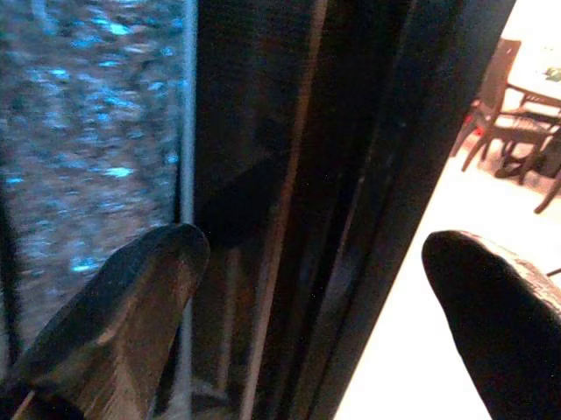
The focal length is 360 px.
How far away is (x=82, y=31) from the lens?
79 mm

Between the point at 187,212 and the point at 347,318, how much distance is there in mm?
68

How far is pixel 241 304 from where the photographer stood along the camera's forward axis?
11.8 cm

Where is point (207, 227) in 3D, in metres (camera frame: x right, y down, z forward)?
(-0.021, 0.006, 0.100)

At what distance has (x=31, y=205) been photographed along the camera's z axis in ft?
0.320

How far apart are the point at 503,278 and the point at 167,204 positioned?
3.21 inches

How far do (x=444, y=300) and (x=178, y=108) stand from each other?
8.2 cm

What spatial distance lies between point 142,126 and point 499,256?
0.300ft

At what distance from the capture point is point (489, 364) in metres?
0.073

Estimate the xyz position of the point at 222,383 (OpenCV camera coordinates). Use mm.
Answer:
(-23, 71, 141)

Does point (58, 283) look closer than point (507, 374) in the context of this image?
No

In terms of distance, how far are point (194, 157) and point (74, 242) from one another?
0.170 ft

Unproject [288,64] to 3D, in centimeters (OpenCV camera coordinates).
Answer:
(0.2, -3.2, 7.9)

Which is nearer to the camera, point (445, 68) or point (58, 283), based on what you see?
point (445, 68)

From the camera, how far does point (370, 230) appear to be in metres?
0.101

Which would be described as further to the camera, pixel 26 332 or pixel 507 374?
pixel 26 332

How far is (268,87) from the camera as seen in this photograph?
8.1 centimetres

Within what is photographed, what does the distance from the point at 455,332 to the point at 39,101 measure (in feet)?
0.380

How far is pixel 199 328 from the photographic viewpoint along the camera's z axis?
0.120 meters

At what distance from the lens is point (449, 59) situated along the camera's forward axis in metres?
0.075

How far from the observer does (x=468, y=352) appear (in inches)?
3.14
